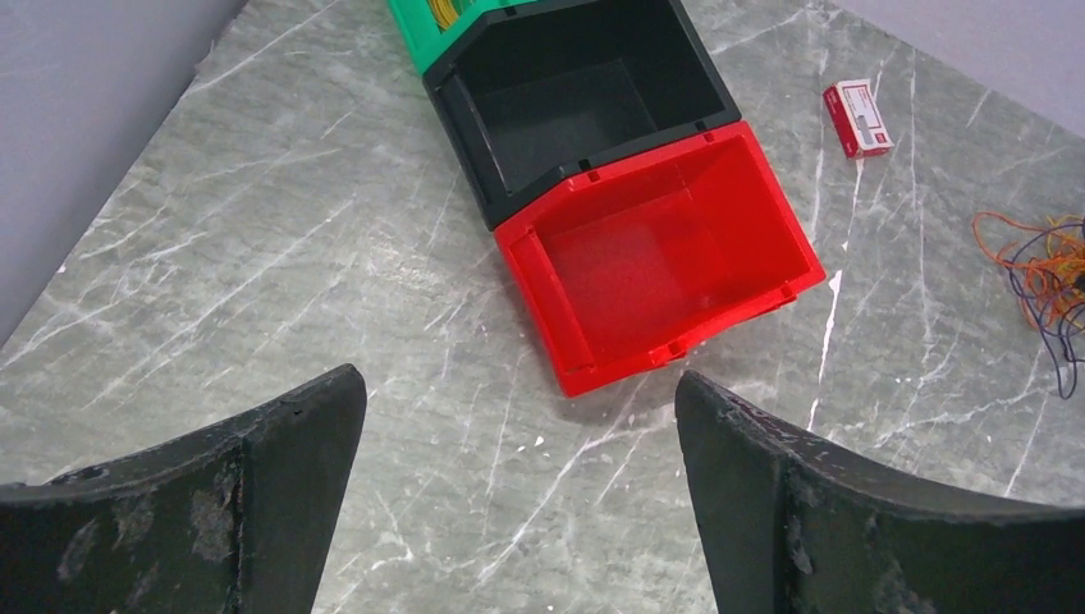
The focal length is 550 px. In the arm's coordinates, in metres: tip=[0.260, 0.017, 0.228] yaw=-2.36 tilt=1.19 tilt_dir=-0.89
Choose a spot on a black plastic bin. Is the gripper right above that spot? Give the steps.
Black plastic bin: pixel (575, 82)
Spot straight below the gripper: (449, 431)
Gap right in the image ≈ 0.082 m
Gap up in the image ≈ 0.273 m
Image right, in the arm's axes = (cos(yaw), sin(yaw)) = (cos(-2.36), sin(-2.36)) = (-0.710, -0.704)
Image up, in the arm's axes = (-sin(yaw), cos(yaw)) = (0.704, -0.710)
Move = gap right × image right + gap up × image up = 0.082 × (-0.710, -0.704) + 0.273 × (0.704, -0.710) = (0.134, -0.252) m
Goal = tip + move = (0.260, 0.017) + (0.134, -0.252) = (0.394, -0.235) m
Length of the move = √(0.134² + (-0.252)²) = 0.285 m
Lined up (within 0.02 m)? 0.285 ≥ 0.02, so no
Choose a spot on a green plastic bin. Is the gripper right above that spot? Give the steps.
Green plastic bin: pixel (427, 41)
Spot straight below the gripper: (449, 431)
Gap right in the image ≈ -0.034 m
Gap up in the image ≈ 0.256 m
Image right, in the arm's axes = (cos(yaw), sin(yaw)) = (cos(-2.36), sin(-2.36)) = (-0.710, -0.704)
Image up, in the arm's axes = (-sin(yaw), cos(yaw)) = (0.704, -0.710)
Move = gap right × image right + gap up × image up = -0.034 × (-0.710, -0.704) + 0.256 × (0.704, -0.710) = (0.204, -0.158) m
Goal = tip + move = (0.260, 0.017) + (0.204, -0.158) = (0.464, -0.141) m
Length of the move = √(0.204² + (-0.158)²) = 0.258 m
Lined up (within 0.02 m)? 0.258 ≥ 0.02, so no
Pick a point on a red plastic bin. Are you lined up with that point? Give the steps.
Red plastic bin: pixel (657, 250)
Spot straight below the gripper: (449, 431)
Gap right in the image ≈ 0.147 m
Gap up in the image ≈ 0.138 m
Image right, in the arm's axes = (cos(yaw), sin(yaw)) = (cos(-2.36), sin(-2.36)) = (-0.710, -0.704)
Image up, in the arm's axes = (-sin(yaw), cos(yaw)) = (0.704, -0.710)
Move = gap right × image right + gap up × image up = 0.147 × (-0.710, -0.704) + 0.138 × (0.704, -0.710) = (-0.007, -0.201) m
Goal = tip + move = (0.260, 0.017) + (-0.007, -0.201) = (0.253, -0.184) m
Length of the move = √((-0.007)² + (-0.201)²) = 0.201 m
Lined up (within 0.02 m)? 0.201 ≥ 0.02, so no
